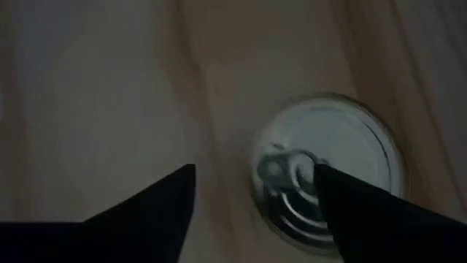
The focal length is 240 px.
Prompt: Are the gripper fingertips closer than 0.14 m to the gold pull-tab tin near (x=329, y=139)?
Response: Yes.

